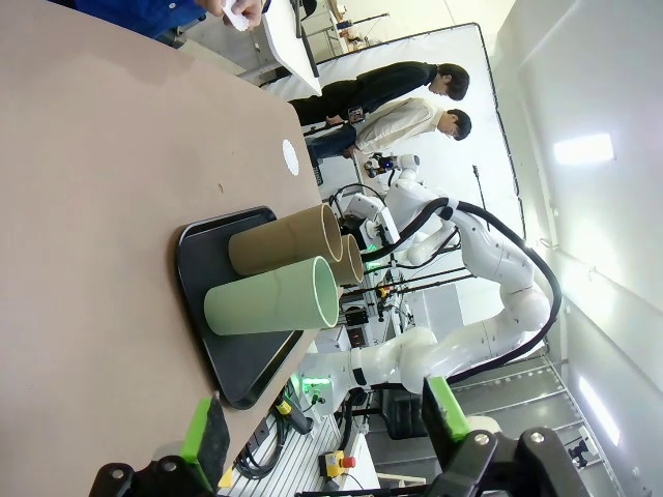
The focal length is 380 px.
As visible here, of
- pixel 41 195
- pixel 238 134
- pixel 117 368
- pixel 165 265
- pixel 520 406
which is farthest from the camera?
pixel 520 406

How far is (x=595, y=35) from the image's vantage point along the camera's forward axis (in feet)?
6.880

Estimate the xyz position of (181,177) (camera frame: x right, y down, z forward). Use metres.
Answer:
(-0.195, -0.108, 0.480)

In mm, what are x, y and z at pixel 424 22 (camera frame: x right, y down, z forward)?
(1157, -2744, 3704)

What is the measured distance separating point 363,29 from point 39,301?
4559 mm

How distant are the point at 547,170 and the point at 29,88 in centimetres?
451.0

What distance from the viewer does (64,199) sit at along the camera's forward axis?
0.913 feet

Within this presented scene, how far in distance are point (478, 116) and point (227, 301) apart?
3238 mm

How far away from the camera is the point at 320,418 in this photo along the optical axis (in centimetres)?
96.7

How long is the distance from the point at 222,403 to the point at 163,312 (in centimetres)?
14.5

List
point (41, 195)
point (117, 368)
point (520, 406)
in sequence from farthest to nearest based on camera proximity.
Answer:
point (520, 406) → point (117, 368) → point (41, 195)

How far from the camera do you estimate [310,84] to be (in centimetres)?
150.0

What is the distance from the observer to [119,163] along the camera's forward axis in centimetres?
35.9

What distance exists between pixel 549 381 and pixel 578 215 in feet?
6.395

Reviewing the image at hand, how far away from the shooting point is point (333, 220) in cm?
55.0

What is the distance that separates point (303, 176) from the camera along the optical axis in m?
1.078

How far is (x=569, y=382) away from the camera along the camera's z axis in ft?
12.478

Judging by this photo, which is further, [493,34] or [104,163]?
[493,34]

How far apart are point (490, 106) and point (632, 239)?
172.1cm

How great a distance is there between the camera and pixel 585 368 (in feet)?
11.292

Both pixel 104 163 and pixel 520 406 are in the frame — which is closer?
pixel 104 163

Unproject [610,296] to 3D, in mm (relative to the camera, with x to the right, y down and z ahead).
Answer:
(2740, 381, 2869)

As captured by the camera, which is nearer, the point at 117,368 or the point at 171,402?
the point at 117,368
